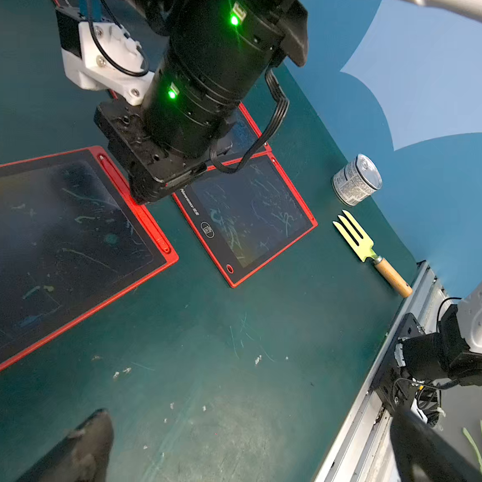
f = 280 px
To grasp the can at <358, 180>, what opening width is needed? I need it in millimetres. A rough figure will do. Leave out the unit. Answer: 88
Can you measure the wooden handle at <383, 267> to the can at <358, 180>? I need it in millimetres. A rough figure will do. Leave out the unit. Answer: 154
